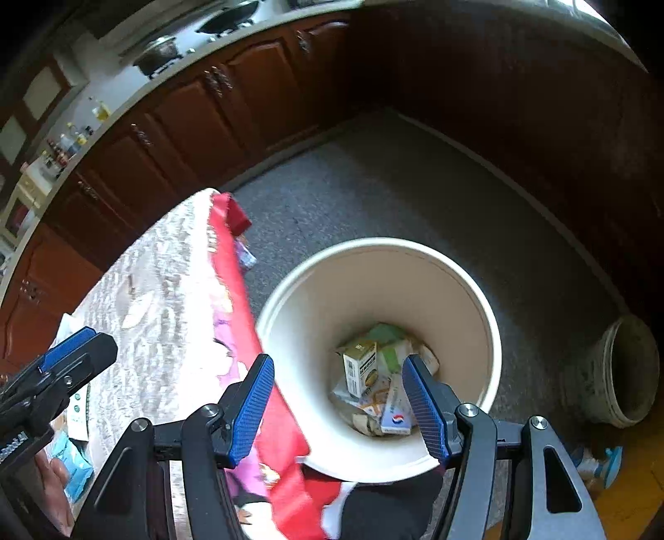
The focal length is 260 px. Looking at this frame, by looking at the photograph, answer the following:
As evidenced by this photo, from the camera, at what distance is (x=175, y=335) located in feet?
0.674

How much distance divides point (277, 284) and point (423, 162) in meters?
0.834

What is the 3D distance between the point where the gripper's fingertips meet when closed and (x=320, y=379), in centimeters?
31.0

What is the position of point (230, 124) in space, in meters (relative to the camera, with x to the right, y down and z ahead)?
(-0.496, -0.812, 0.952)

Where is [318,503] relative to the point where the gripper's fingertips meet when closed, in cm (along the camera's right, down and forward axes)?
(-1.3, 10.9, 0.7)

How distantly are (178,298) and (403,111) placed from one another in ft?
4.813

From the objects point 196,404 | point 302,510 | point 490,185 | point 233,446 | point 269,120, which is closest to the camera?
point 233,446

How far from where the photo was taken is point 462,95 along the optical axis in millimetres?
700

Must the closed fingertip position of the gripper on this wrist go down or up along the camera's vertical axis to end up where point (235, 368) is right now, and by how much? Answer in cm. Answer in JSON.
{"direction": "down", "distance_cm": 2.3}

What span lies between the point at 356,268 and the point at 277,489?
0.877 ft

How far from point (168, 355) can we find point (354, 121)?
1496 mm

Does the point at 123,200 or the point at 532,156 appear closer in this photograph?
the point at 532,156

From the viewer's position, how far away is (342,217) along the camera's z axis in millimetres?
964

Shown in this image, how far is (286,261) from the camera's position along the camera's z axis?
929mm

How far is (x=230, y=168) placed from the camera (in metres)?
1.137

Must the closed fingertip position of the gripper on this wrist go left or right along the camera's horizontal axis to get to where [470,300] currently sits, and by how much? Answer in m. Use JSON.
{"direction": "right", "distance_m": 0.152}

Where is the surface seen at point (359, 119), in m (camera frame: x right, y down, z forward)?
(0.140, -1.014, 1.225)

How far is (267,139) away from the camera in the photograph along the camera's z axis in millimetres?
1110

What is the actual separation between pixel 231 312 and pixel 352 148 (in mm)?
1235

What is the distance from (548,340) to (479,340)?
0.571 meters

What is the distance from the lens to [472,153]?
89.6cm

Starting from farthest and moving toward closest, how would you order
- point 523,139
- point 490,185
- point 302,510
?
point 490,185 → point 523,139 → point 302,510

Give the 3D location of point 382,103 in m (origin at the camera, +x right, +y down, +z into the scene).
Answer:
(0.279, -1.128, 1.184)

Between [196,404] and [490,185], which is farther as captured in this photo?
[490,185]

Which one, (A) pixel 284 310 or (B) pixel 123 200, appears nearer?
(A) pixel 284 310

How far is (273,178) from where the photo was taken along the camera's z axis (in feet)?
4.031

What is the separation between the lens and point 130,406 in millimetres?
191
